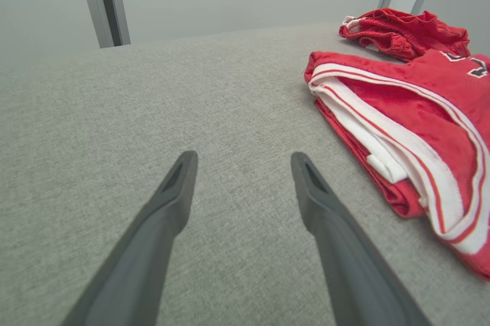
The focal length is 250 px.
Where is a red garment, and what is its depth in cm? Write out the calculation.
Position in the image: (406, 34)
Edges: (339, 30), (469, 40)
Size in the image = √((469 − 339)² + (40 − 30)²) = 130 px
Real size ≈ 18.1 cm
Depth = focal length × real size / size in the image = 250 × 18.1 / 130 = 34.8 cm
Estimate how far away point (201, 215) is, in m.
0.136
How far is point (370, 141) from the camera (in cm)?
17.2
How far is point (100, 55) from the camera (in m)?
0.264
